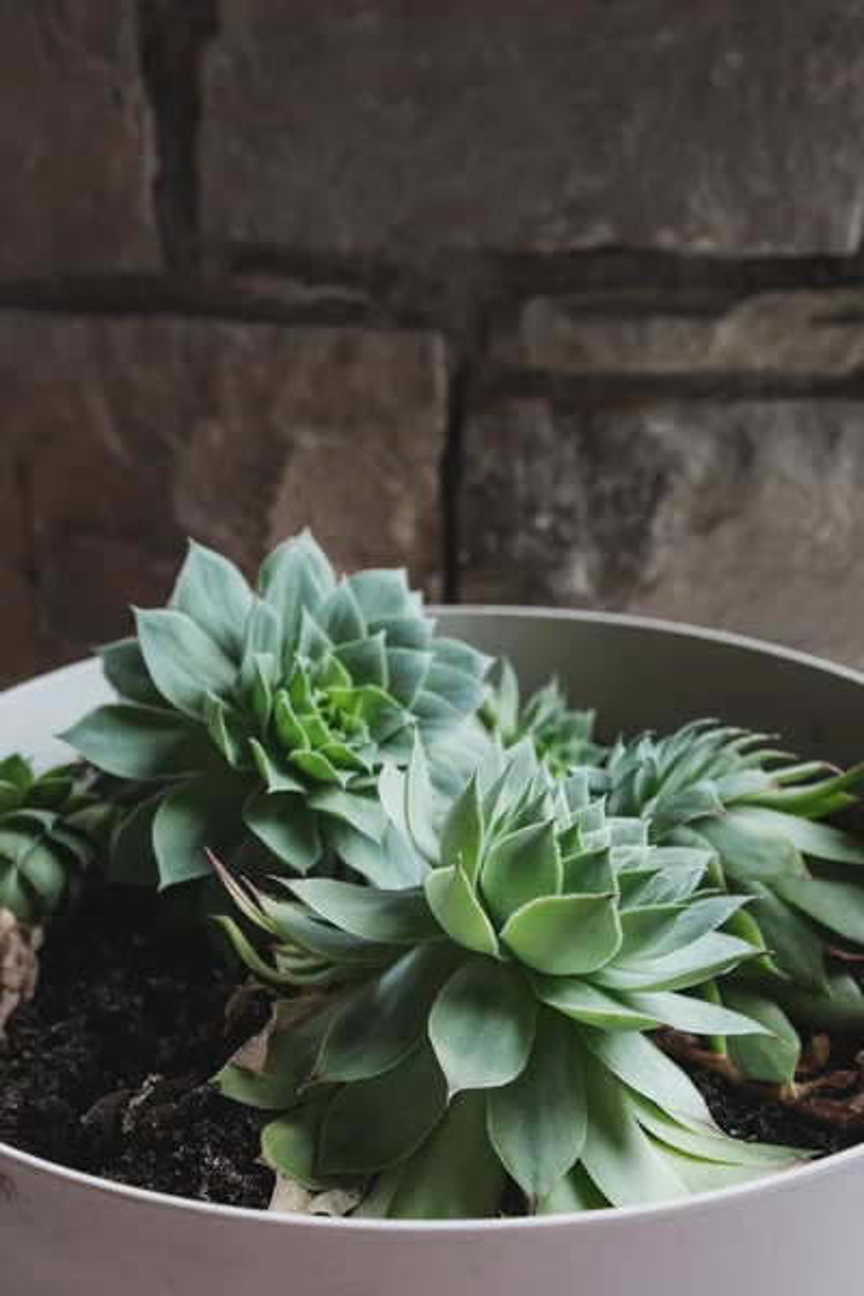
**Tell me the width of the fleshy green leaf at (543, 1111) in the real world. (Unit: centimeters) Format: JSON**
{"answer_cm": 2.0}

**30 cm of clearance, enough for the green succulent rosette at (495, 1009)? Format: JSON**
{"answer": true}

**Compute the depth of the green succulent rosette at (495, 1009) in camera coordinates. (Unit: centimeters) Format: JSON**
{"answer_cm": 43.0}

